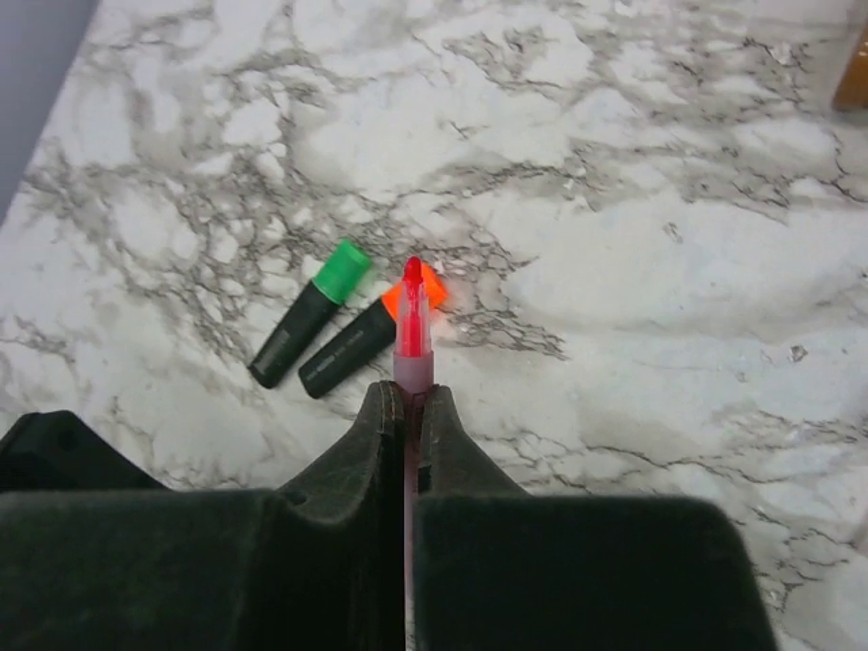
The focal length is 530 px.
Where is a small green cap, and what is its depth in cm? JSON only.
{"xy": [345, 267], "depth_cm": 32.4}
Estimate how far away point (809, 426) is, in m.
0.231
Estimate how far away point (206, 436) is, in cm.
36.2
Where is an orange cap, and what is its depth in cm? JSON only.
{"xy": [387, 297], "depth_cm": 30.6}
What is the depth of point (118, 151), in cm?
45.9
